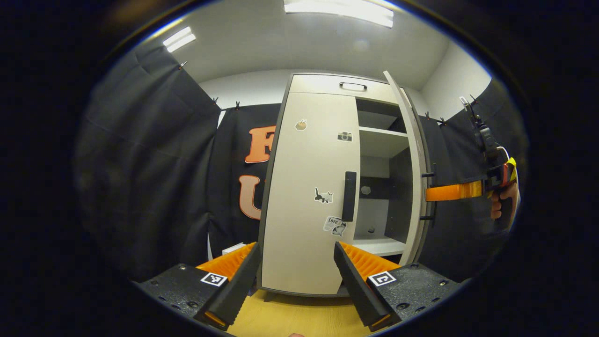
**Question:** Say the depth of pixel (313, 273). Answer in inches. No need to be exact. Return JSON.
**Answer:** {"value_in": 14}

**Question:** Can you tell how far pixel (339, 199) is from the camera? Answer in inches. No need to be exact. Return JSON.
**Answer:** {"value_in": 16}

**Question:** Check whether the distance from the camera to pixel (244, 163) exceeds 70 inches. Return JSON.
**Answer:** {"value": false}

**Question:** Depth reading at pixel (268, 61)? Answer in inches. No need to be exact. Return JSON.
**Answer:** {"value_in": 70}

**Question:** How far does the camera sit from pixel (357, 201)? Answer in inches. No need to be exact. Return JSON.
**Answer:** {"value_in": 15}

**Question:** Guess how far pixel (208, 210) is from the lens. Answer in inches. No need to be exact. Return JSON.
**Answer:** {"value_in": 36}

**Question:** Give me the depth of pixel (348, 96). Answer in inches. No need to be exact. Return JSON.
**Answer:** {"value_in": 19}

